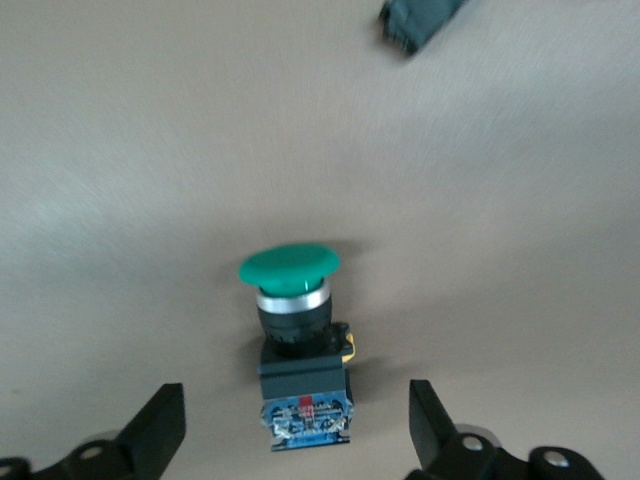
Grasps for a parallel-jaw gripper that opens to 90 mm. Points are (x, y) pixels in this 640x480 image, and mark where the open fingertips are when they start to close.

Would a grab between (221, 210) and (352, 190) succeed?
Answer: No

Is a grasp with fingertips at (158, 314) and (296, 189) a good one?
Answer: No

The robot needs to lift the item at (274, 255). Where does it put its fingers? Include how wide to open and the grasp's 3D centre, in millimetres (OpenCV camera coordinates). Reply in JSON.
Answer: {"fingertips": [[236, 346], [377, 330]], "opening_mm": 61, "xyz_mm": [-7, 41, 167]}

